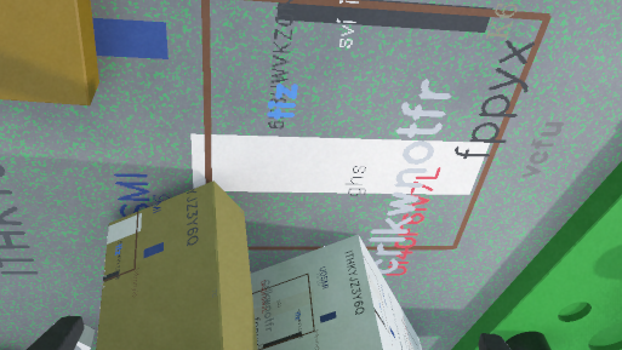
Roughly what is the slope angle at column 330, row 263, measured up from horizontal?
90°.
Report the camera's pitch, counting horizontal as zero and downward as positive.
48°.
